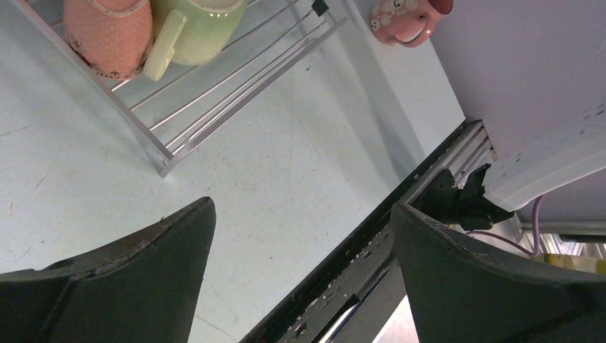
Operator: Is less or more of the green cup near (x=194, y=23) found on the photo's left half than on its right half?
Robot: More
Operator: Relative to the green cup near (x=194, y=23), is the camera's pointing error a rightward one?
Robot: Yes
